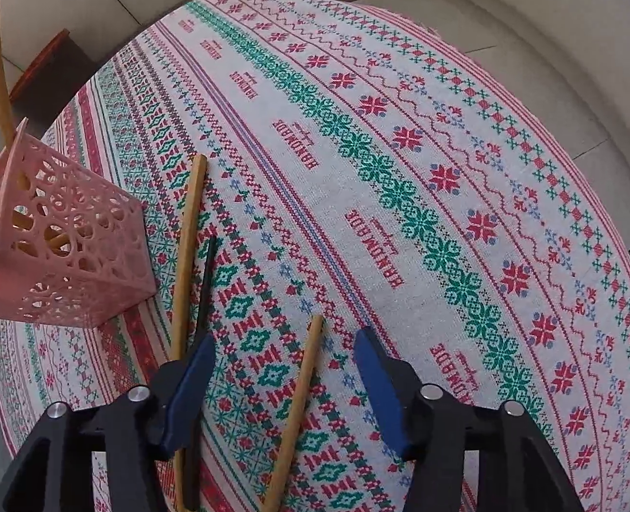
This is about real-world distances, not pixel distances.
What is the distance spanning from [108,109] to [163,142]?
0.350ft

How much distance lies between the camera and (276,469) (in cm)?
11.0

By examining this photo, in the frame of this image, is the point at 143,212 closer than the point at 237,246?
No

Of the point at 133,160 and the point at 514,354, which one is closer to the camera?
the point at 514,354

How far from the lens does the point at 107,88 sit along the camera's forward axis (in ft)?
0.695

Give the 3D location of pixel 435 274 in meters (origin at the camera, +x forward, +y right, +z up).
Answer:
(0.123, 0.053, -0.008)

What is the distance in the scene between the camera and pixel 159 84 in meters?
0.196

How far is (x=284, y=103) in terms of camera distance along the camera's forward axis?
16.2 centimetres

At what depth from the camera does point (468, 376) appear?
0.356ft

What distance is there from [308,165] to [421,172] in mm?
57

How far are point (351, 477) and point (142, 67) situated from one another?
1.149 feet

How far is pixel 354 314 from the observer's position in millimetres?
126

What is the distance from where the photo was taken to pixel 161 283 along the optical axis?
151mm

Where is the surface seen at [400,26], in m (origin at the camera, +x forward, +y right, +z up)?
(0.164, 0.068, 0.168)

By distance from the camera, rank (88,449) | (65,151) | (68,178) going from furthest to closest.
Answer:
(65,151) > (68,178) > (88,449)

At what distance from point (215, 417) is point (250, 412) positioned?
0.020 metres

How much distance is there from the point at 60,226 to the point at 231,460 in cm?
13.7

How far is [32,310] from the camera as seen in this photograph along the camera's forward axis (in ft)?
0.312

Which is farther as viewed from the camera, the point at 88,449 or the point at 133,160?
the point at 133,160

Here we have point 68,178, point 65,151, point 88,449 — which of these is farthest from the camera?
point 65,151

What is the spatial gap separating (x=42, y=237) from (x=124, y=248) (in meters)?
0.056

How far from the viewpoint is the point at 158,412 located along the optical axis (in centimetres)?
6.7

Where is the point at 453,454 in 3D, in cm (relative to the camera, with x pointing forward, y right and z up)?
(5.4, 3.5, -4.7)
